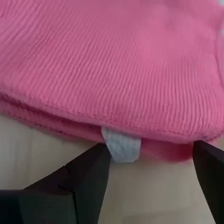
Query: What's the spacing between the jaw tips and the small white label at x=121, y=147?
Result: 1.9 cm
